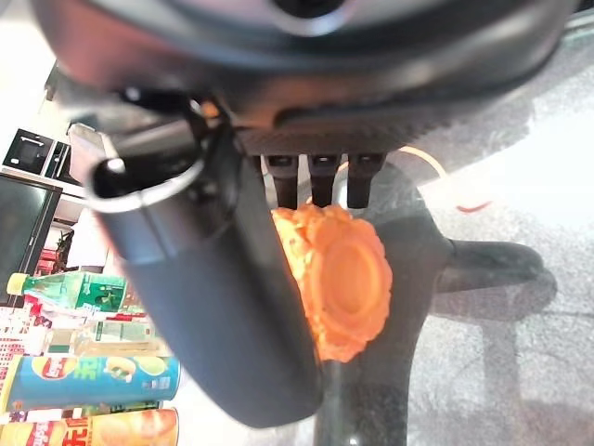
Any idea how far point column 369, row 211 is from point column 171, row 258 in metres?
0.172 m
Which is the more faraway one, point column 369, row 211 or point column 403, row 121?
point column 369, row 211
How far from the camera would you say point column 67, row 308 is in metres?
0.398 m
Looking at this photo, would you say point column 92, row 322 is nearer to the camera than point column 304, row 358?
no
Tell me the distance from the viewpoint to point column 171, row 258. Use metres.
0.056 m
